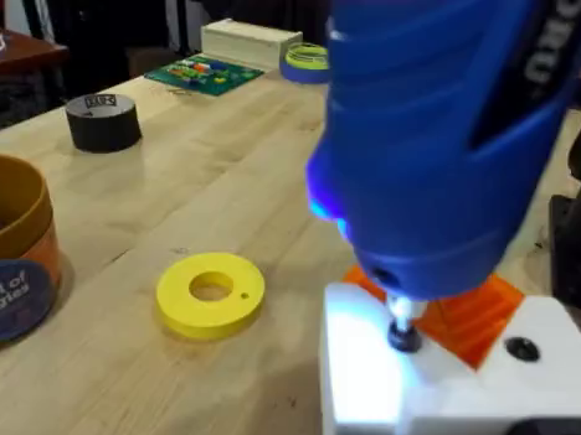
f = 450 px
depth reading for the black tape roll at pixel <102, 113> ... 57.6 cm
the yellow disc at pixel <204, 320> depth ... 34.6 cm
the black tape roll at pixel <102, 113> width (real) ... 7.9 cm
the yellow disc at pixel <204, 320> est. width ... 8.4 cm
